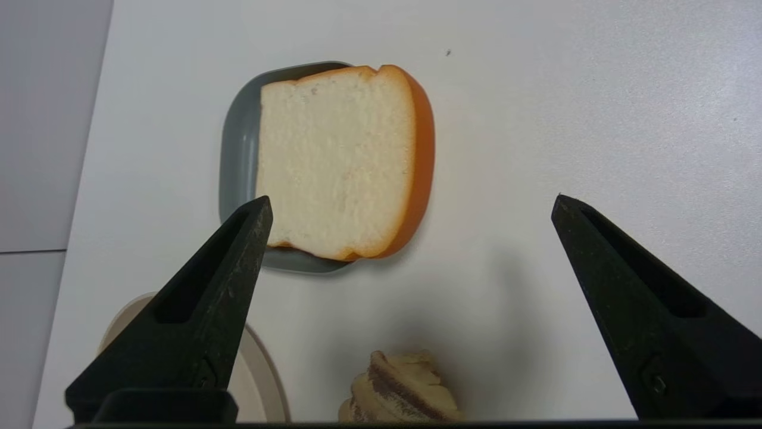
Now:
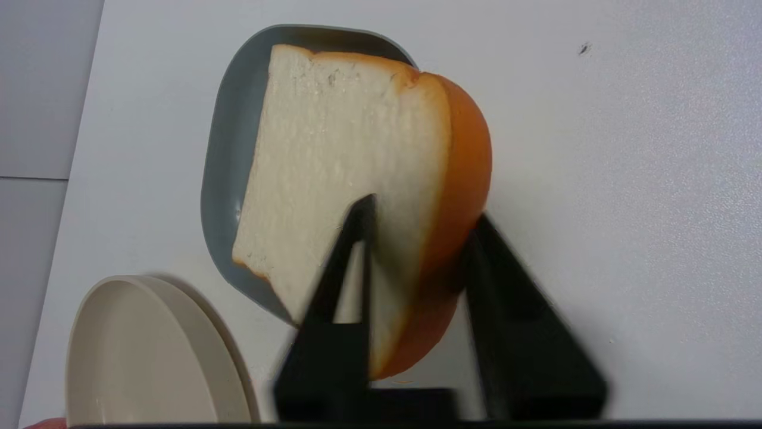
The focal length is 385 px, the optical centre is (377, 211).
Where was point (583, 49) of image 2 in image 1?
[448, 53]
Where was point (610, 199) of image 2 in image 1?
[483, 131]
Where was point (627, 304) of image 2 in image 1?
[507, 188]
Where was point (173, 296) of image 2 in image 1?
hidden
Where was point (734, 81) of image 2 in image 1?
[523, 53]
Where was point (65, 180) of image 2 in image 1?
[64, 250]
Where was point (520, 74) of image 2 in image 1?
[417, 74]
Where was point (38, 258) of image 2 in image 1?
[38, 329]
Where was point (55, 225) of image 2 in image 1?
[54, 294]
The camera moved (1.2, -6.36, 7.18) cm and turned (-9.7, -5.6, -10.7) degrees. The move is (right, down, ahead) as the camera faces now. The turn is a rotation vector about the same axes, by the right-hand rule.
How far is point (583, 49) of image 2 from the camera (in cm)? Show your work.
In image 1: (448, 53)
Lens distortion: small
Corrected for the turn = (448, 53) rotated by (9.7, 5.6, 10.7) degrees = (534, -13)
Parallax in y = -13 - 49 = -62 px
Pixels from centre = -13 - 211 = -224 px
Depth = (focal length * move down - pixels from centre * move ahead) / parallax = (385 * (-6.36) - (-224) * 7.18) / (-62) = (-2448.6 - (-1608.32)) / (-62) = -840.28 / (-62) = 13.6 cm
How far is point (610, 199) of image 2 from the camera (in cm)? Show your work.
In image 1: (483, 131)
Lens distortion: small
Corrected for the turn = (483, 131) rotated by (9.7, 5.6, 10.7) degrees = (552, 83)
Parallax in y = 83 - 199 = -116 px
Pixels from centre = 83 - 211 = -128 px
Depth = (focal length * move down - pixels from centre * move ahead) / parallax = (385 * (-6.36) - (-128) * 7.18) / (-116) = (-2448.6 - (-919.04)) / (-116) = -1529.56 / (-116) = 13.2 cm
